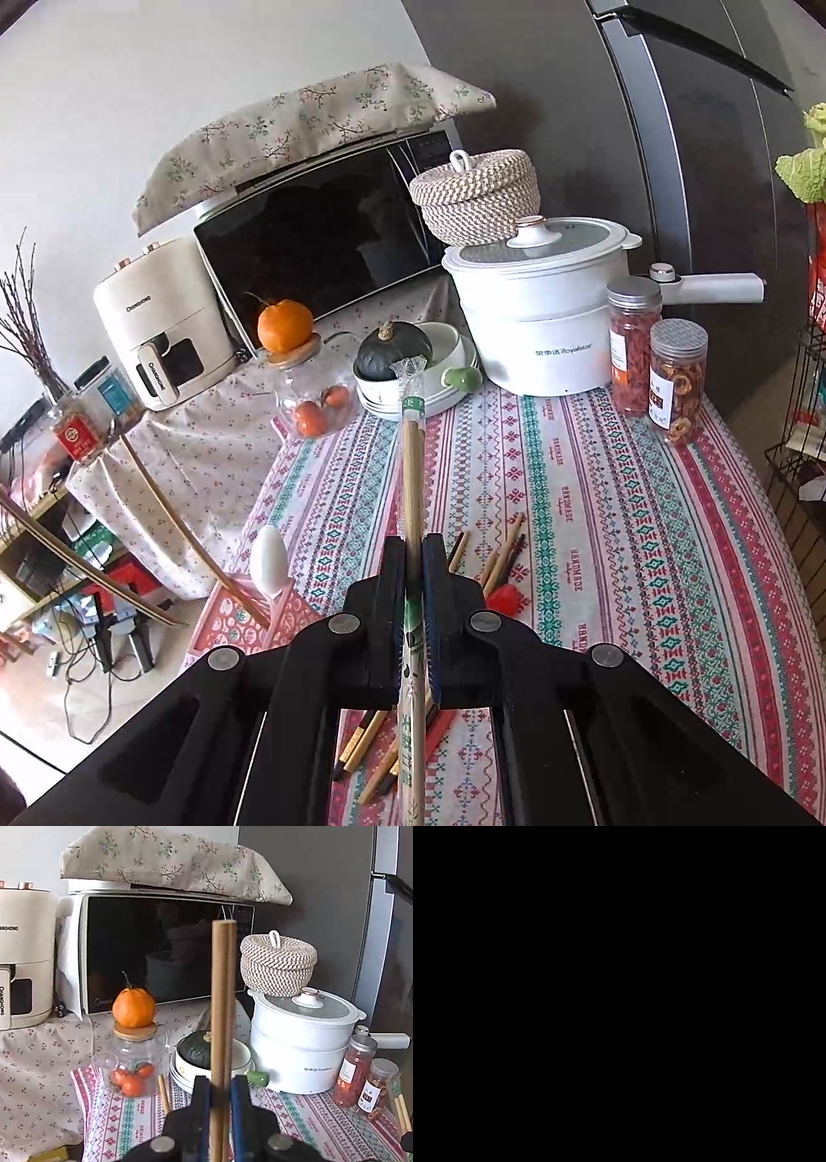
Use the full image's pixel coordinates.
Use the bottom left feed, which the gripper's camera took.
Input: Where along the depth axis is the spot at (x=221, y=1074), counting from the camera? Measure in centimetres. Roughly is fine. Leave out the unit.
Output: 12
Input: Tell me the distance between the spot at (x=221, y=1074) and the spot at (x=254, y=1100). Measure in centimetres. Roughly is fine. Leave out the unit.
Output: 48
Input: Identify whichever of the spot at (x=325, y=994) and the spot at (x=33, y=1086) lies farther from the camera.
Output: spot at (x=325, y=994)
Input: If I'm looking through this camera, how far away is the spot at (x=238, y=1104)? Measure in centimetres. Roughly is fine. Leave out the unit.
Output: 10
Input: What's the camera depth reading for the spot at (x=165, y=923)? Measure in centimetres. Roughly is fine. Leave out the unit.
Output: 64
Input: what depth is the spot at (x=254, y=1100) at
Measure in centimetres. Roughly is fine. Leave out the unit.
Output: 56
Input: Please estimate how far the spot at (x=71, y=1044) lies from the spot at (x=33, y=1086). Measure in centimetres. Roughly is fine. Leave out the unit.
Output: 14
